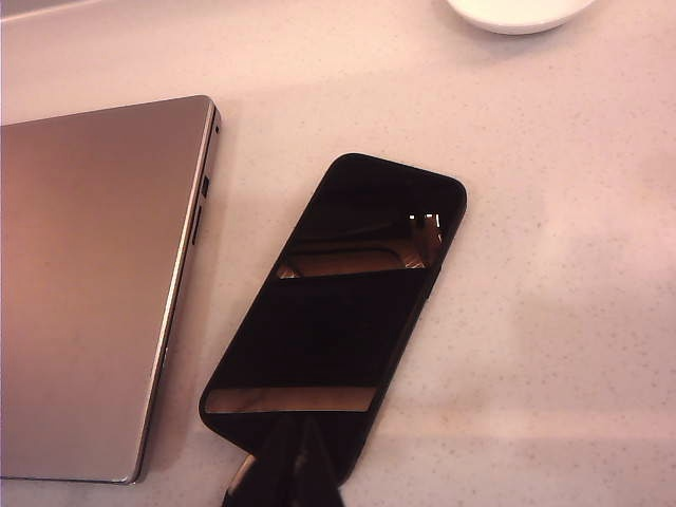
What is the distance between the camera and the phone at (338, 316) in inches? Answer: 9.2 in
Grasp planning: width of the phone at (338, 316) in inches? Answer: 3.1 in
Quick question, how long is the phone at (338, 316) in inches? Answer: 5.7 in
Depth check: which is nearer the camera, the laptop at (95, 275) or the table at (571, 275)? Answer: the table
